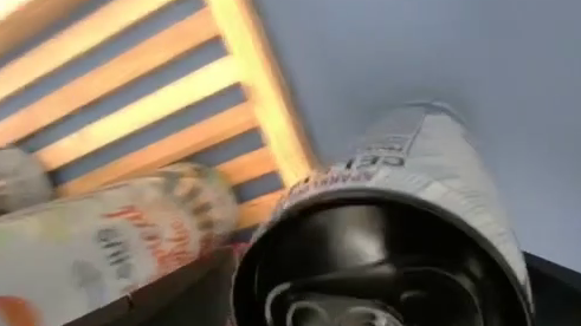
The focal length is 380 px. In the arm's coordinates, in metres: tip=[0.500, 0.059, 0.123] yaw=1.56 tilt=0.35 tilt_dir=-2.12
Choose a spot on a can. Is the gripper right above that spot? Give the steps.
Can: pixel (383, 307)
Going straight down, the gripper lands at: (366, 265)
Offset right in the picture: about 0.011 m
Offset up in the picture: about 0.005 m (as if seen from straight overhead; perspective puts the point's pixel below the landing spot)
Picture right, in the arm's axes = (cos(yaw), sin(yaw)) = (cos(1.56), sin(1.56)) = (0.011, 1.000)
Picture up, in the arm's axes = (-sin(yaw), cos(yaw)) = (-1.000, 0.011)
Move = offset right * picture right + offset up * picture up = 0.011 * (0.011, 1.000) + 0.005 * (-1.000, 0.011) = (-0.005, 0.011) m
New position = tip + move = (0.500, 0.059) + (-0.005, 0.011) = (0.495, 0.070) m
Length of the move = sqrt((-0.005)^2 + 0.011^2) = 0.012 m
Lined up (within 0.02 m)? 0.012 < 0.02, so yes
